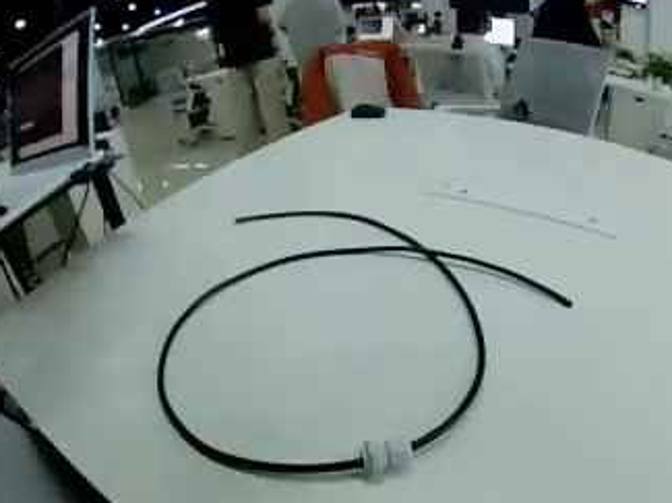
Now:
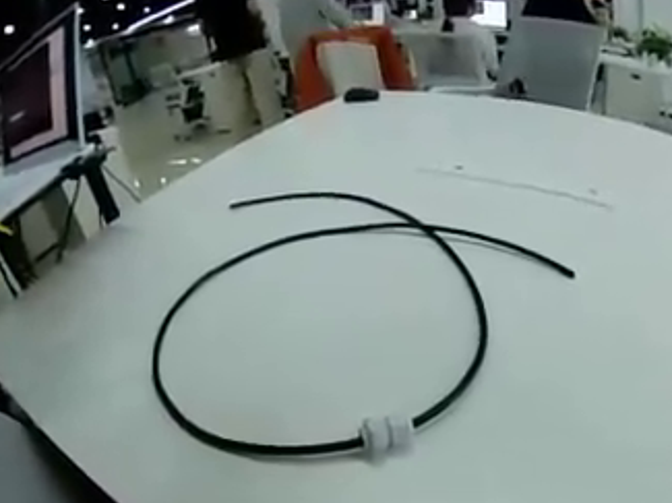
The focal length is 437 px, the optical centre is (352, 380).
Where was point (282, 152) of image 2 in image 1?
[288, 167]
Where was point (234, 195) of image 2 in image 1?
[240, 209]
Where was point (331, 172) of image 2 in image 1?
[337, 190]
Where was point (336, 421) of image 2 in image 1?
[337, 440]
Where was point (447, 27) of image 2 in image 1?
[457, 44]
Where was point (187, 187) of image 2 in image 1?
[192, 197]
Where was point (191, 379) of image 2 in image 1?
[196, 394]
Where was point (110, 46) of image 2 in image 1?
[119, 47]
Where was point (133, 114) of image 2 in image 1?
[139, 117]
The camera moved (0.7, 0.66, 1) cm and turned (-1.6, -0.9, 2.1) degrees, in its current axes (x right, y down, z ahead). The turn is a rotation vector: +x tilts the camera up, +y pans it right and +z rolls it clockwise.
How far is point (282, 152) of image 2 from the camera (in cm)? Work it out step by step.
Same point in image 1: (288, 167)
Lens distortion: too large to triangulate
Depth by eye ~ 72.0 cm
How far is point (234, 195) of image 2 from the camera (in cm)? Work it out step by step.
Same point in image 1: (240, 209)
Lens distortion: too large to triangulate
Depth by eye ~ 60.0 cm
